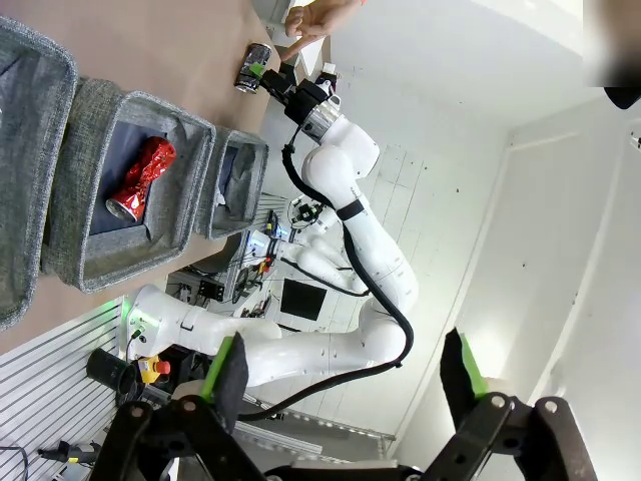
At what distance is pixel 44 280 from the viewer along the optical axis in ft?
1.123

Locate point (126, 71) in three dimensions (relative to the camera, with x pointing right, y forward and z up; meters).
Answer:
(-0.251, 0.377, 0.221)

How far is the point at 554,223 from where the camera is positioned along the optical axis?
236.8 centimetres

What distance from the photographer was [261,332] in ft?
2.815

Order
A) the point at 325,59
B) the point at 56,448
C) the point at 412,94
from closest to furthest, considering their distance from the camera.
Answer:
the point at 56,448
the point at 325,59
the point at 412,94

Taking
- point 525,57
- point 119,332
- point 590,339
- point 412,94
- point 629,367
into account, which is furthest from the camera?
point 412,94

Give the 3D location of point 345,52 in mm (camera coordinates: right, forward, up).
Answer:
(193, 3137, 1844)

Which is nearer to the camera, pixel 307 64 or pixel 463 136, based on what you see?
pixel 307 64

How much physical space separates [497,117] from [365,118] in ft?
4.654

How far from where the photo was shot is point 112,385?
2.259 feet

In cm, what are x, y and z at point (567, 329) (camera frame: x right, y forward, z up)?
(151.8, 188.7, -51.9)

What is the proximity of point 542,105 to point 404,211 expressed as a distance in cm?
177.8

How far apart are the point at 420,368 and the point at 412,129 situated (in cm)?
267.6

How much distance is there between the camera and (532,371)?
2.094 metres

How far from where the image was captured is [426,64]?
282.5 centimetres

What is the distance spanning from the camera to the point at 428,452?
3.198 m

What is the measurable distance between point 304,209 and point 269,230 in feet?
1.583

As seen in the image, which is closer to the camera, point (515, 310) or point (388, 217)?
point (515, 310)

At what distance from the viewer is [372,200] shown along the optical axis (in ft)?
12.271

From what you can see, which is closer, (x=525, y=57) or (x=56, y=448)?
(x=56, y=448)

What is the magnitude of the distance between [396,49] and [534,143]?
5.109ft

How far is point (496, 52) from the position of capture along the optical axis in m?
2.150

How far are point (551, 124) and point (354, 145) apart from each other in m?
2.893
